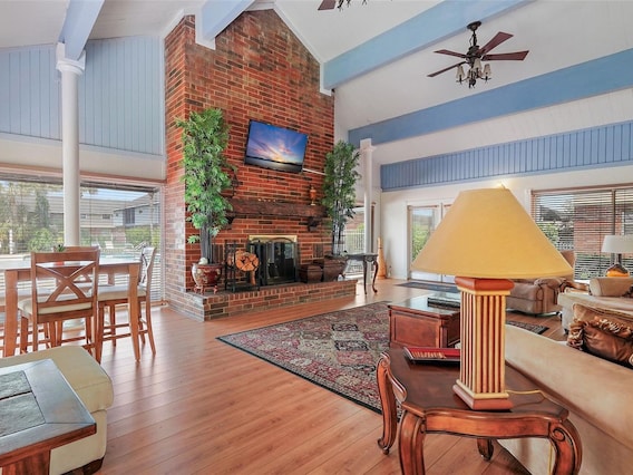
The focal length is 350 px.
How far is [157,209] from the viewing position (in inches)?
196

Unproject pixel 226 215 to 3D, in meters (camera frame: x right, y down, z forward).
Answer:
(-1.23, -0.30, 4.71)

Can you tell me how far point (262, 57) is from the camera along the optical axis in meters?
5.34

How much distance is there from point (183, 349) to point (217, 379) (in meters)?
0.79

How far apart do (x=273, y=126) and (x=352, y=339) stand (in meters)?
3.45

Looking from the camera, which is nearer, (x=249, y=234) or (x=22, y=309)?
(x=22, y=309)

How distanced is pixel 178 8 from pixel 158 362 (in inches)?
170

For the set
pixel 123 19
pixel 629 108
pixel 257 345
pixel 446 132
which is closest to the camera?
pixel 257 345

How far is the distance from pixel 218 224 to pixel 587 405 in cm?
401

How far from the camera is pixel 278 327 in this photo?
12.8 feet

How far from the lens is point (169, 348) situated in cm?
315

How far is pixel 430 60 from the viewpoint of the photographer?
5.66m

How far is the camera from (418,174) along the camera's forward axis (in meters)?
8.46

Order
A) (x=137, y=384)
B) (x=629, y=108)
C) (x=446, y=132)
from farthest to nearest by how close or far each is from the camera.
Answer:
(x=446, y=132) → (x=629, y=108) → (x=137, y=384)

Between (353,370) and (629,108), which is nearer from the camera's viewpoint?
(353,370)

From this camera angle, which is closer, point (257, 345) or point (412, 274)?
point (257, 345)

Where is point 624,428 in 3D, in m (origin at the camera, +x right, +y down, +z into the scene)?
(1.01, 0.63, 1.18)

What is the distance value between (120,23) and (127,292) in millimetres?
3480

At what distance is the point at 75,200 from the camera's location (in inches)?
150

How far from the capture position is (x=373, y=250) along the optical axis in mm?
8891

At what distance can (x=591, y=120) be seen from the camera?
5.97 m

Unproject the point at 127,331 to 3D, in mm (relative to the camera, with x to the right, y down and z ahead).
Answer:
(-2003, 998, 3614)

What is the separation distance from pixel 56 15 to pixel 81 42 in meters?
0.29
